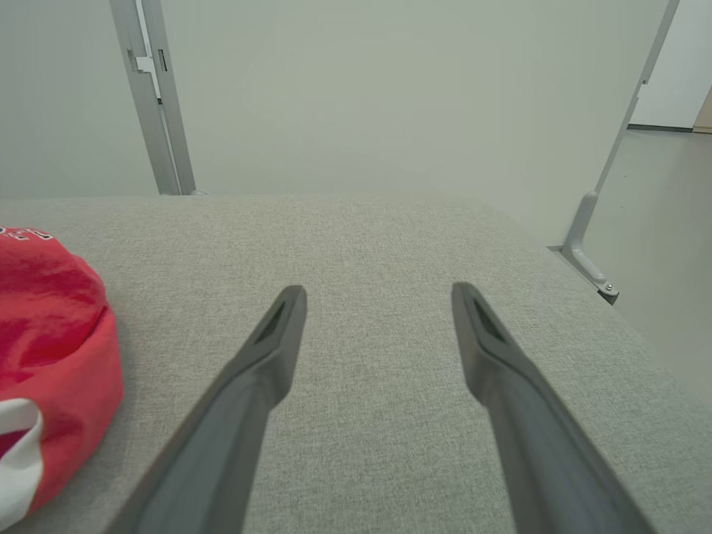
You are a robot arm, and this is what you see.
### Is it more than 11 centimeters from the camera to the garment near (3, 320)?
Yes.

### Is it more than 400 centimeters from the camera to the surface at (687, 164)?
No.

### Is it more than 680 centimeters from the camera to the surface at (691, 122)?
No.

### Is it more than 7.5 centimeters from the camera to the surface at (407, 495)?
Yes.

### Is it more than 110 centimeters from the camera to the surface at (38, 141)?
No.

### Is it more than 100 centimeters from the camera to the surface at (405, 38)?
No.

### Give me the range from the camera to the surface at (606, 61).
Approximately 73.6 centimeters.

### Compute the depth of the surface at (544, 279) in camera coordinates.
Approximately 34.1 centimeters.

